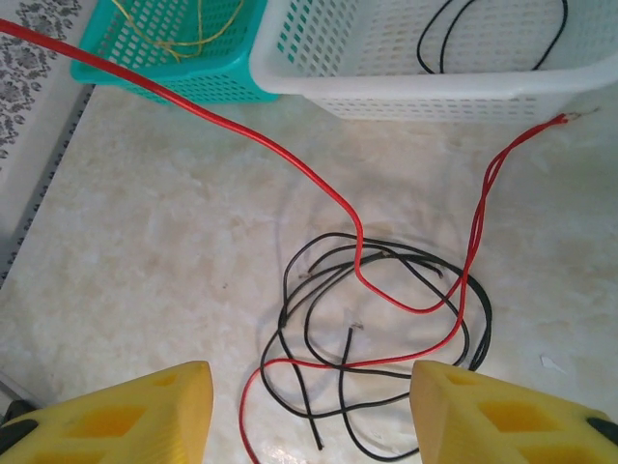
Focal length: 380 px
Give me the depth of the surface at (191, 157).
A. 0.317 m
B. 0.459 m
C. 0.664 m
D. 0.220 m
B
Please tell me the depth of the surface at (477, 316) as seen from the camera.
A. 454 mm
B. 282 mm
B
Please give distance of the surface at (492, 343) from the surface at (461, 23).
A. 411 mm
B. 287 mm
B
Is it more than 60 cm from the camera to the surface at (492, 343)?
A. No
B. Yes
A
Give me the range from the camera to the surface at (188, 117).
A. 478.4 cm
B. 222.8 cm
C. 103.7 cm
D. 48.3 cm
D
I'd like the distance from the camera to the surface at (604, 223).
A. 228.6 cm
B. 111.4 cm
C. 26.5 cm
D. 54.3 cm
C
